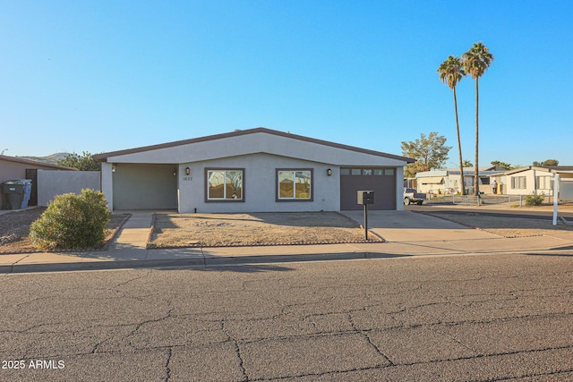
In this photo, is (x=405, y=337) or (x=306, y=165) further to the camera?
(x=306, y=165)

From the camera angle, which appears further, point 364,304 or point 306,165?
point 306,165

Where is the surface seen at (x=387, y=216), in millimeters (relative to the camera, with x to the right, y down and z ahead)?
(4424, 1140, 19250)

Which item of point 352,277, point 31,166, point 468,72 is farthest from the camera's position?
point 468,72

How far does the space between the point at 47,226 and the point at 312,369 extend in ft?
29.2

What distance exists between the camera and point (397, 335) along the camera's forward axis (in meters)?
5.04

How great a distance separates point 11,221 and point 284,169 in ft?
37.8

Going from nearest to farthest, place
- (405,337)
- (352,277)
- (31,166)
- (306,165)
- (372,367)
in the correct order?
(372,367)
(405,337)
(352,277)
(306,165)
(31,166)

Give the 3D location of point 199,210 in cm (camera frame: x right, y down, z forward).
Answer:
(-406, 92, 2041)

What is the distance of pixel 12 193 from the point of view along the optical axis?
2255cm

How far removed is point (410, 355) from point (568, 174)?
141 ft

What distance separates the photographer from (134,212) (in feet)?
69.2

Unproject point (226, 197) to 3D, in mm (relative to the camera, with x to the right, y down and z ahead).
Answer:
(-2853, 296, 20688)

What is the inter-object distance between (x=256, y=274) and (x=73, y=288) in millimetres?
3176

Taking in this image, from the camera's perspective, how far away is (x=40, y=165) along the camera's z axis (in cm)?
2850

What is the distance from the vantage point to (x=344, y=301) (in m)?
6.49

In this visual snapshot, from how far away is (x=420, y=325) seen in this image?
5375 mm

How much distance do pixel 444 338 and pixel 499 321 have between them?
1072mm

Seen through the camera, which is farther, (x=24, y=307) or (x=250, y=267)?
(x=250, y=267)

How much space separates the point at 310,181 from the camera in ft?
70.2

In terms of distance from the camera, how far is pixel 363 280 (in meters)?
7.89

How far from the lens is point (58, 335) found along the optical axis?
4969 millimetres

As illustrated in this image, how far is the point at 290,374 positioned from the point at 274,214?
1583cm
